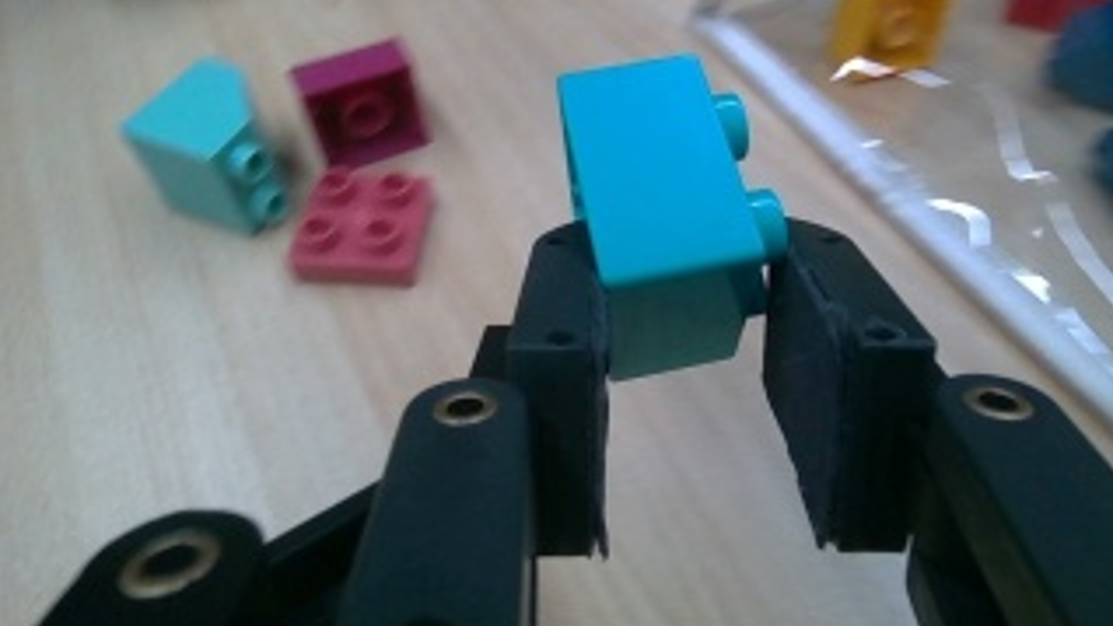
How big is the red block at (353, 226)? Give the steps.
True size ≈ 3.2 cm
Edges: (302, 221), (424, 234)
Apparent size = sqrt((424 - 302)^2 + (234 - 221)^2) = 123 px
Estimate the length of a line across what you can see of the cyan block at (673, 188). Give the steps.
True size ≈ 4.3 cm
Edges: (643, 63), (714, 359)
Apparent size = sqrt((714 - 643)^2 + (359 - 63)^2) = 304 px
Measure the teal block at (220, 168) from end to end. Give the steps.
True size ≈ 4.4 cm
Edges: (171, 86), (258, 230)
Apparent size = sqrt((258 - 171)^2 + (230 - 86)^2) = 168 px
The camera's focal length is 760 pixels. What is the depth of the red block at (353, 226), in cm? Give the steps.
Depth = focal length * true size / apparent size = 760 * 3.2 / 123 = 19.8 cm
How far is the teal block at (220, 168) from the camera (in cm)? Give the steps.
Depth = focal length * true size / apparent size = 760 * 4.4 / 168 = 19.9 cm
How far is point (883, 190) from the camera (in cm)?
22.1
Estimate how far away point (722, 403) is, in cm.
18.2
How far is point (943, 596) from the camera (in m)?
0.068
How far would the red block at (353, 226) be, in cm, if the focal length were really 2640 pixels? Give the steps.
Depth = focal length * true size / apparent size = 2640 * 3.2 / 123 = 68.7 cm
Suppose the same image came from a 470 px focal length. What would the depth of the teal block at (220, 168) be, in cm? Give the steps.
Depth = focal length * true size / apparent size = 470 * 4.4 / 168 = 12.3 cm
